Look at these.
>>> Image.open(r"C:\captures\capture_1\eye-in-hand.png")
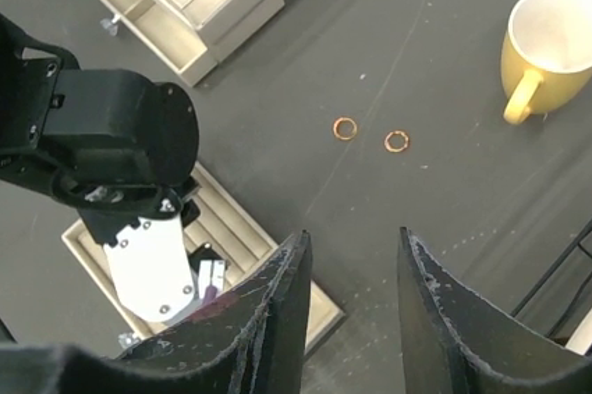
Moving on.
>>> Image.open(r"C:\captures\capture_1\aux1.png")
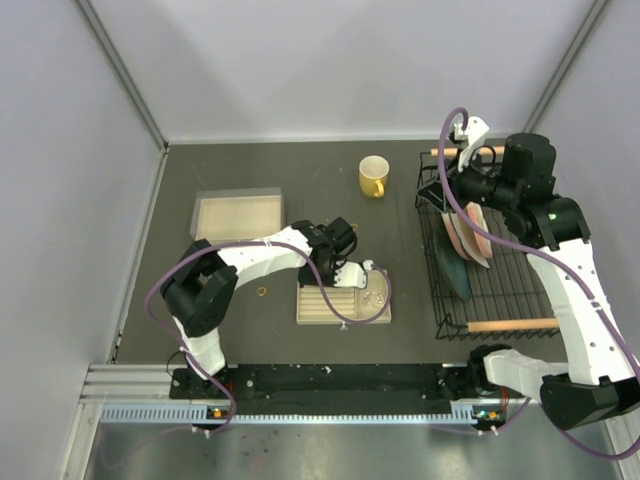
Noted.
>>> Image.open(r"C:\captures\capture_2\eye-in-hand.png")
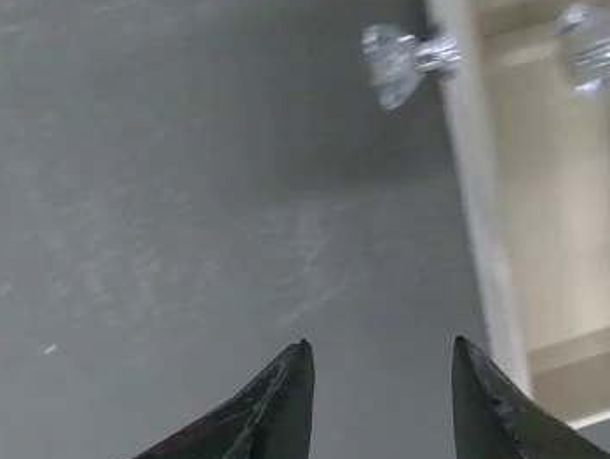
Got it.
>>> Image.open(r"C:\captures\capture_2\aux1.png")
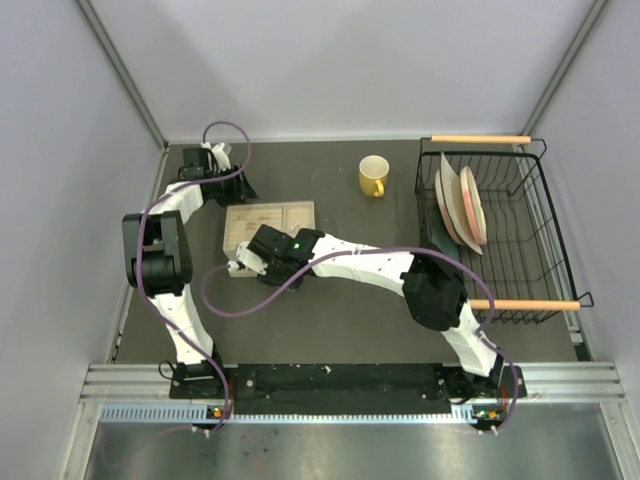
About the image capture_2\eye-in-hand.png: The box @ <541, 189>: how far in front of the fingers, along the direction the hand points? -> approximately 0.066 m
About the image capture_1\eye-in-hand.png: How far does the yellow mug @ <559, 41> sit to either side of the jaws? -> 0.172 m to the right
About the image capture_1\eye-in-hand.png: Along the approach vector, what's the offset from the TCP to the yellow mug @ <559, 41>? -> approximately 0.310 m
